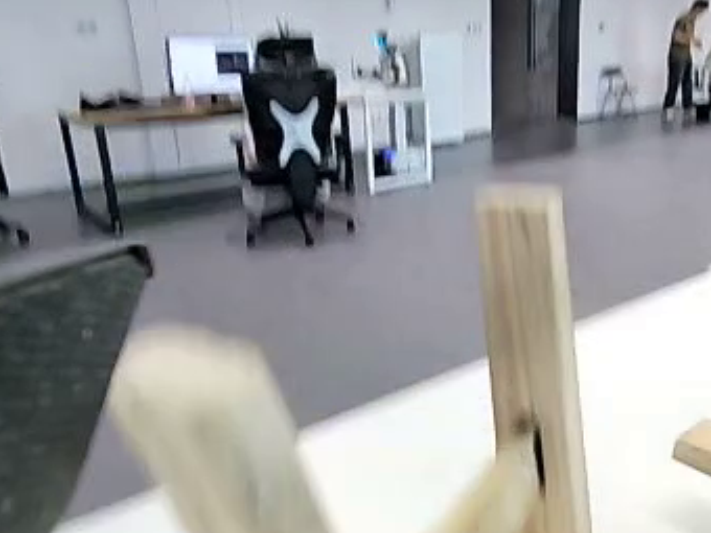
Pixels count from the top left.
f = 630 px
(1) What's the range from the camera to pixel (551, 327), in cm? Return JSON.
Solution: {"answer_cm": 18.9}
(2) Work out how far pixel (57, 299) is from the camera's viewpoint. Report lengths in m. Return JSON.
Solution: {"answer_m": 0.076}
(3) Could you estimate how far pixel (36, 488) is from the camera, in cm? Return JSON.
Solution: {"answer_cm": 7.2}
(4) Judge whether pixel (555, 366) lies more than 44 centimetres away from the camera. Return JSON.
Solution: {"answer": false}
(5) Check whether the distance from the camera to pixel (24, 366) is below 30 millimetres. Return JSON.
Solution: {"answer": false}
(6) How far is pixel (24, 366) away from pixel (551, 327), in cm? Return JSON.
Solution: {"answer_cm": 15.2}
